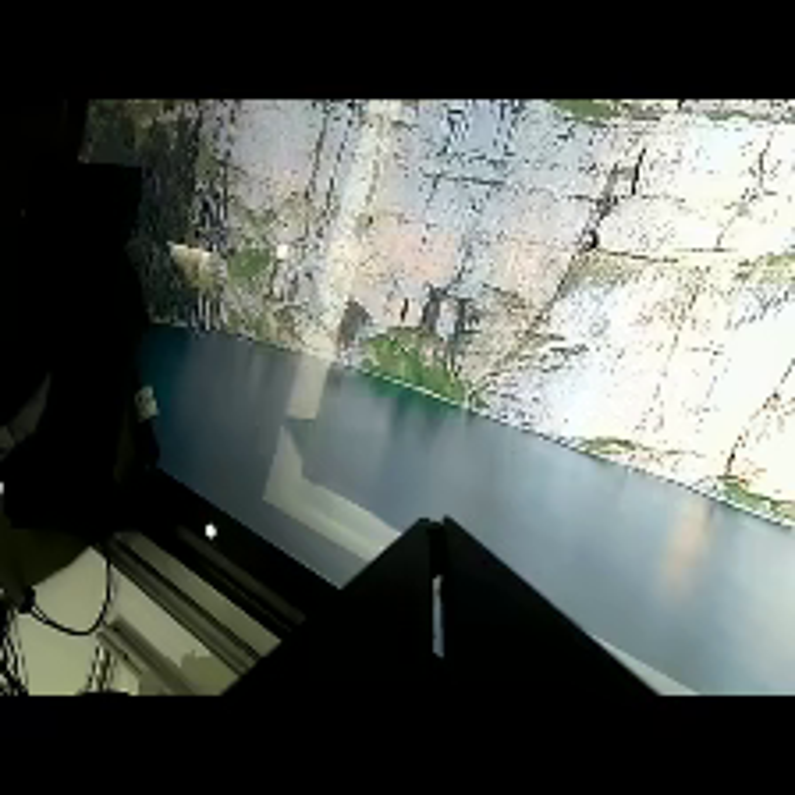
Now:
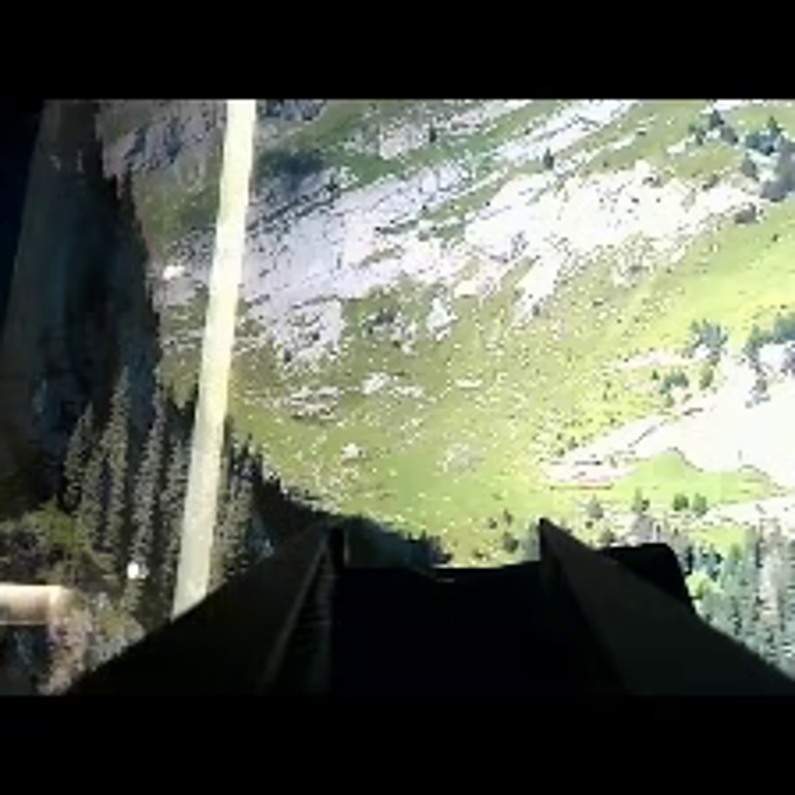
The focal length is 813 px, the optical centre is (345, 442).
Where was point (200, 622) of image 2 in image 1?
on the gripper
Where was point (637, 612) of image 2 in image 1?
on the gripper
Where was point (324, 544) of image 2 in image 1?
on the gripper
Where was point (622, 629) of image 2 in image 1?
on the gripper
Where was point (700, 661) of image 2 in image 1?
on the gripper
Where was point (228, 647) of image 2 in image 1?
on the gripper
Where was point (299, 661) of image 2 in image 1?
on the gripper
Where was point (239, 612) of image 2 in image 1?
on the gripper
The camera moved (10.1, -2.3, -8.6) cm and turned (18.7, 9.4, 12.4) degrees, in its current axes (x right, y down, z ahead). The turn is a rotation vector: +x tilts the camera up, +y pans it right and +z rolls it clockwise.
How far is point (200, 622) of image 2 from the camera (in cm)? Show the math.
Match in image 1: it moves with the camera, so can't triangulate
Depth ≈ 11.8 cm
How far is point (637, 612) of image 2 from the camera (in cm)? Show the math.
Match in image 1: it moves with the camera, so can't triangulate
Depth ≈ 12.1 cm
